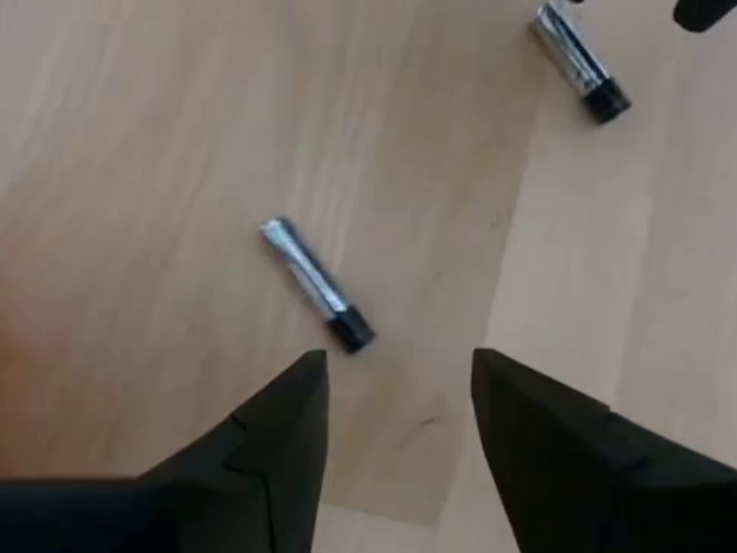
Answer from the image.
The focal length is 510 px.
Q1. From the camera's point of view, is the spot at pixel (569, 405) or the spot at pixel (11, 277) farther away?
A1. The spot at pixel (11, 277).

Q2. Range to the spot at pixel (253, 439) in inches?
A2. 2.6 in.

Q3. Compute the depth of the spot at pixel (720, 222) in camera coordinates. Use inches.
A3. 6.9 in.

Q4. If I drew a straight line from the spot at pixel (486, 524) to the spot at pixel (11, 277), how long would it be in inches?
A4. 5.8 in.

